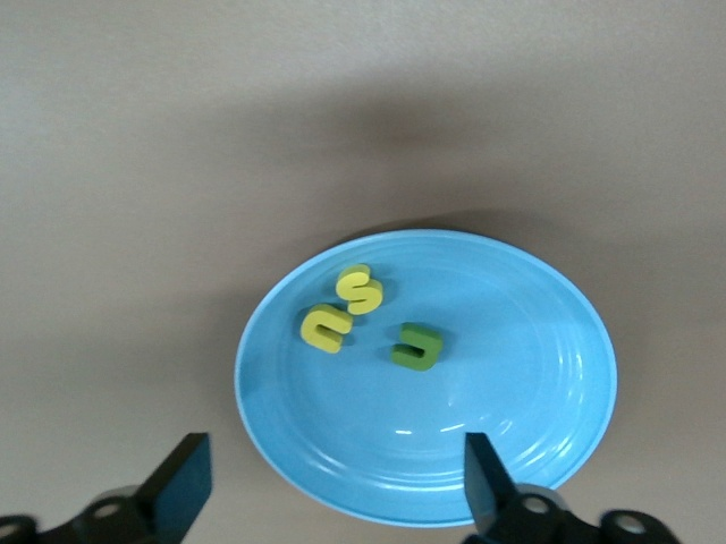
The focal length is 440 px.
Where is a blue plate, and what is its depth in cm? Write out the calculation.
Location: (509, 391)
Edges: (235, 378), (616, 378)
Size in pixels = 616 − 235 = 381 px
Physical size ≈ 19.1 cm
Distance = focal length × physical size ÷ size in pixels = 440 × 19.1 ÷ 381 = 22.1 cm
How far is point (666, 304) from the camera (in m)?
0.221
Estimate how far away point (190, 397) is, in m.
0.270
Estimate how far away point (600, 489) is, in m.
0.280
